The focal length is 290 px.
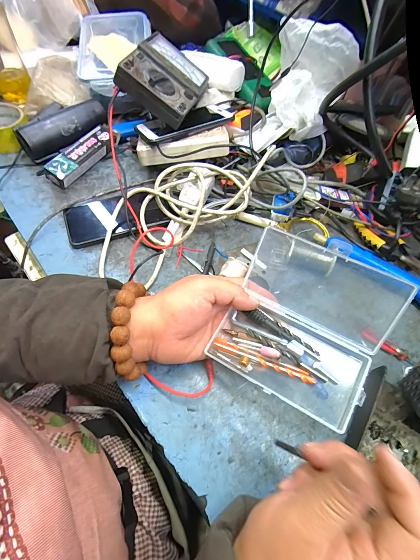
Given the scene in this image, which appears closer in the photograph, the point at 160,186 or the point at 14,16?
the point at 160,186

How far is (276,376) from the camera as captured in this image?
0.986ft

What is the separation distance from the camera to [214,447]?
0.973 feet

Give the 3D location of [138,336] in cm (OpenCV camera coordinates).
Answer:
(-7.0, 5.5, 28.2)

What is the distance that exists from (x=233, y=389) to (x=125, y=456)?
0.178 metres

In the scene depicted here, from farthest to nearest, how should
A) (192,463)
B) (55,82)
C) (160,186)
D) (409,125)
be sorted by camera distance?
(55,82)
(409,125)
(160,186)
(192,463)

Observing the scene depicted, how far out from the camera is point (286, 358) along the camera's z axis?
0.299 meters

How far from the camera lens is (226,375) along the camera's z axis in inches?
13.29

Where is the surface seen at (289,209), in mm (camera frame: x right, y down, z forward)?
(123, -109, 447)

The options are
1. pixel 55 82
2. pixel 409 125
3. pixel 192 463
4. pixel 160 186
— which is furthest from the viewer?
pixel 55 82

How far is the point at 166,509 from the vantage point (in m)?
0.380

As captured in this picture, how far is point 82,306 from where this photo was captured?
0.281 metres

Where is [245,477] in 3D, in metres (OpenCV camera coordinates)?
(0.035, 0.195, 0.285)

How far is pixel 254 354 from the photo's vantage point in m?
0.303

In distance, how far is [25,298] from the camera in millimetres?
290

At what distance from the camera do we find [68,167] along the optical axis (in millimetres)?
459

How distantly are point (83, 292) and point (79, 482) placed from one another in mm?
182

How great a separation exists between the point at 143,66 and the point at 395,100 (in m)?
0.480

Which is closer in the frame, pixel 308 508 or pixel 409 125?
pixel 308 508

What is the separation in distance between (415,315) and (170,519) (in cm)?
42.9

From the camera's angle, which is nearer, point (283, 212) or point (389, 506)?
point (389, 506)

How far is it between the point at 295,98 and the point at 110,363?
0.455 meters

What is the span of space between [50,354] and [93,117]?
1.425ft
